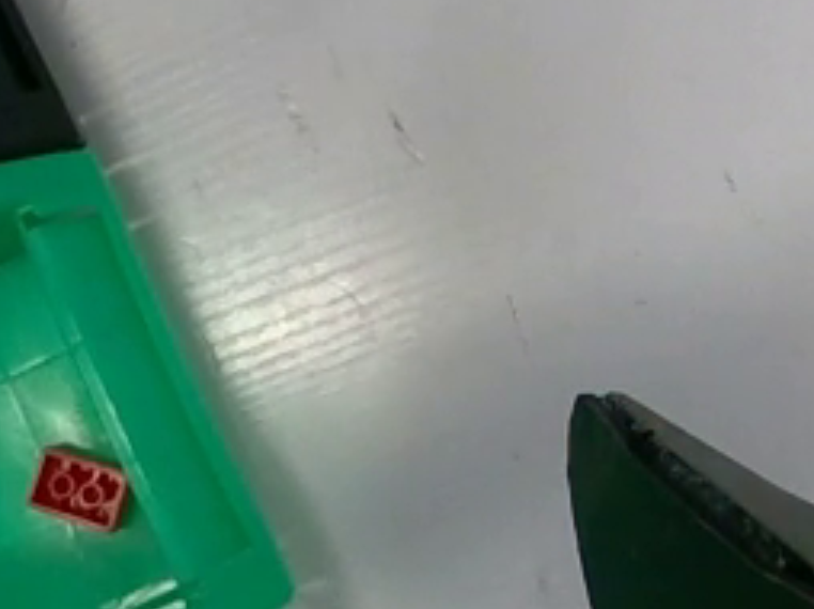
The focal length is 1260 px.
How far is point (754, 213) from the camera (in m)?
0.319
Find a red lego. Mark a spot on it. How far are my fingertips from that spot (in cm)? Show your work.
Where the fingertips would meet: pixel (221, 413), depth ~ 14.9 cm
Red lego: pixel (78, 488), depth ~ 32.1 cm
Forward = object depth - fingertip depth = 32.1 - 14.9 = 17.2 cm
Right of the fingertips ~ -4.3 cm
Down from the fingertips ~ 4.0 cm
Distance = sqrt(forward**2 + right**2 + down**2) = sqrt(17.2**2 + (-4.3)**2 + 4.0**2) = 18.2 cm
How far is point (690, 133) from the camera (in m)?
0.323
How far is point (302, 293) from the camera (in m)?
0.330
